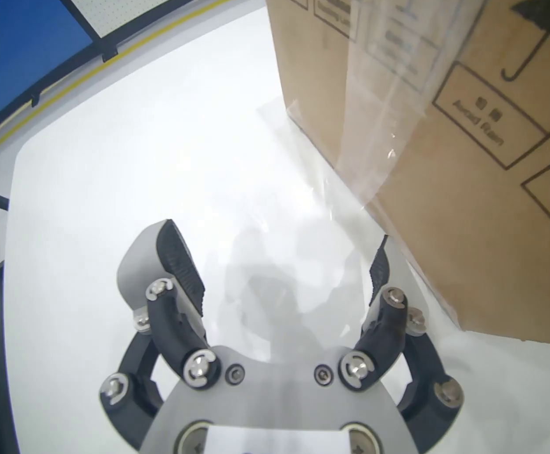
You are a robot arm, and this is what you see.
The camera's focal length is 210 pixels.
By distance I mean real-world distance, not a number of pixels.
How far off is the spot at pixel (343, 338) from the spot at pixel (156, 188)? around 22.2 centimeters
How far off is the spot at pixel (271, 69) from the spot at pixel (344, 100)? around 17.7 centimeters
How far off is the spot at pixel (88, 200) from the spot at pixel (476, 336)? around 37.5 centimeters
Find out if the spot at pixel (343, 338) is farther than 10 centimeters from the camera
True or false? true
